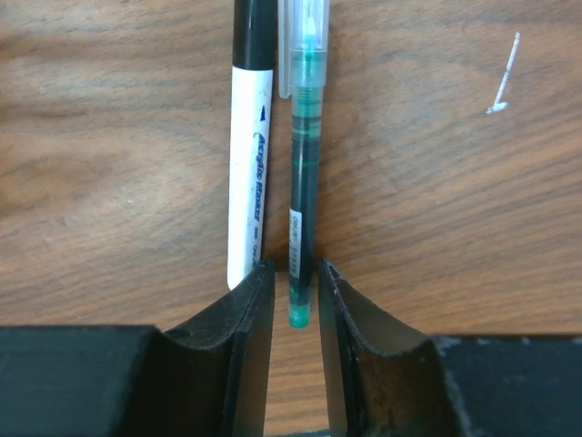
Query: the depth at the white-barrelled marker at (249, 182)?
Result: 5.0 inches
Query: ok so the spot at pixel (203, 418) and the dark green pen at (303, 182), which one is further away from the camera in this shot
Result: The dark green pen at (303, 182)
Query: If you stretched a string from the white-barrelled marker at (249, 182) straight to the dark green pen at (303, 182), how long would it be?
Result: 0.7 inches
